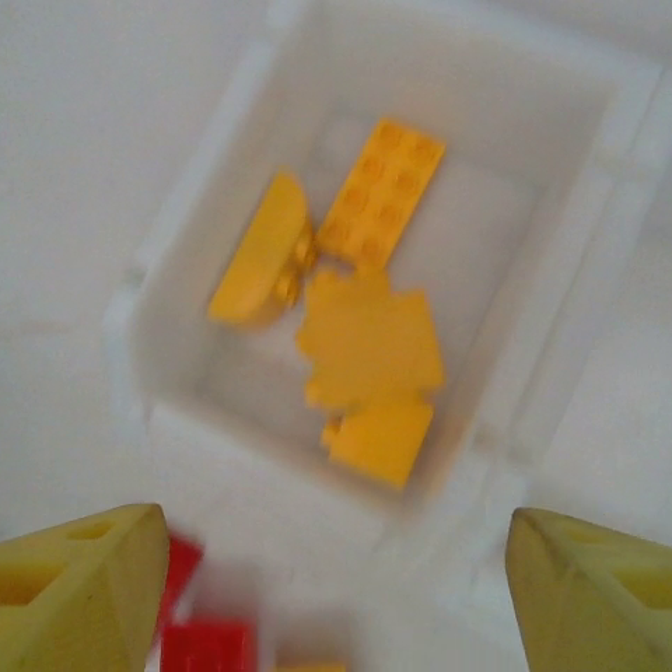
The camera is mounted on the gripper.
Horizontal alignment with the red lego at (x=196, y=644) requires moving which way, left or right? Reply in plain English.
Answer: Horizontally, the red lego at (x=196, y=644) is offset from the gripper to the left.
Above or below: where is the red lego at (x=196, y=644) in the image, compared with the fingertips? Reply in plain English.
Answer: The red lego at (x=196, y=644) appears below the fingertips in the image.
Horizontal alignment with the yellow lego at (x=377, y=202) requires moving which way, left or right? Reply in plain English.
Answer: Horizontally, the yellow lego at (x=377, y=202) is offset from the gripper to the right.
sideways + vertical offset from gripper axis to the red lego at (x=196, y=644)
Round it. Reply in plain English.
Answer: To center the red lego at (x=196, y=644) on the tool axis, the gripper moves 5 cm to the left and 12 cm down.
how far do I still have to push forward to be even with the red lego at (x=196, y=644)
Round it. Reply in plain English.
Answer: The approach depth from the fingertips to the red lego at (x=196, y=644) is about 6 cm.
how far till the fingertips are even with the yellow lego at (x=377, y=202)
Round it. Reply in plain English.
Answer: Projected onto the approach axis, the distance from the fingertips to the yellow lego at (x=377, y=202) comes to 16 cm.
